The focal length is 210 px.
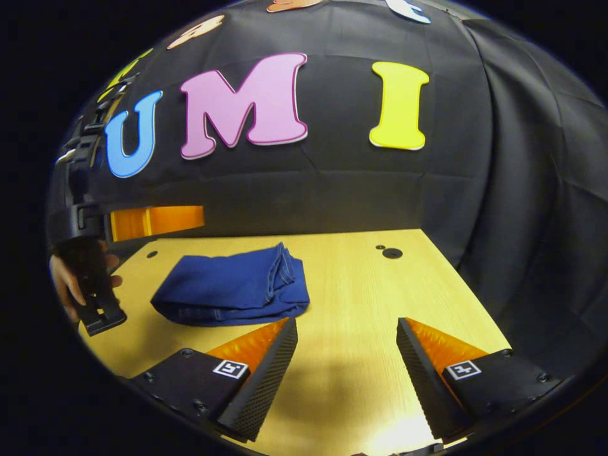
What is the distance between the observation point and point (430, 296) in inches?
12.65

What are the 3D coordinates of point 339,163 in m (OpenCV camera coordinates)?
(0.087, -0.190, 0.492)

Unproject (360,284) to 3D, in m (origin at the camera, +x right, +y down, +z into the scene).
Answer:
(0.119, 0.138, 0.408)

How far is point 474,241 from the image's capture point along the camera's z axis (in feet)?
1.664

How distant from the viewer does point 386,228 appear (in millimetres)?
593

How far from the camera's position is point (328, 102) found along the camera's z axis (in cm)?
40.2

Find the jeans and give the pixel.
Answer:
(231, 288)

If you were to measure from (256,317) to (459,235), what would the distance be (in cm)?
68.3

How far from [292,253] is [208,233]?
0.371 m

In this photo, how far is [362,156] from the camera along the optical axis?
0.472 meters

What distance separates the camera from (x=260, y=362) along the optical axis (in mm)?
81

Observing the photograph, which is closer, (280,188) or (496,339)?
(496,339)

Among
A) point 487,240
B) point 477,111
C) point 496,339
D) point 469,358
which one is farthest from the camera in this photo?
point 487,240

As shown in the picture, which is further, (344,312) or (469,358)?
(344,312)

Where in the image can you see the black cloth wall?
(538, 190)

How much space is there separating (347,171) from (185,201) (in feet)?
1.792

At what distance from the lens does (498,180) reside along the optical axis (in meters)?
0.373

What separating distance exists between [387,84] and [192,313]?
2.454 feet

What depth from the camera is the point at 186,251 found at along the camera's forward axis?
2.239 ft
